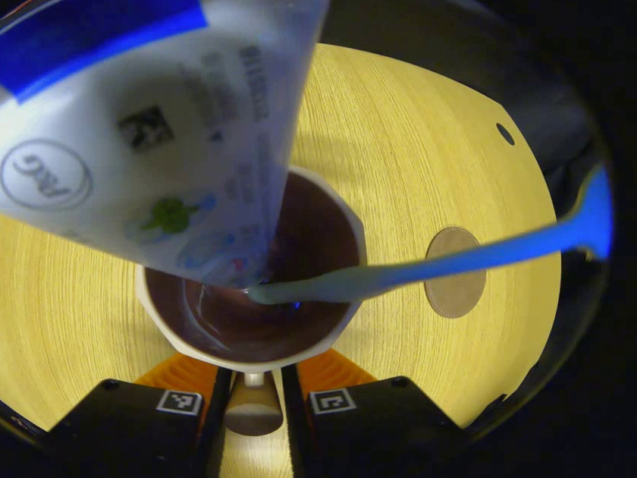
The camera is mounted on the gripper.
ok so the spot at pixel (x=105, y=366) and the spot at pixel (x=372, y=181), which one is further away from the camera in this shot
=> The spot at pixel (x=372, y=181) is the more distant one.
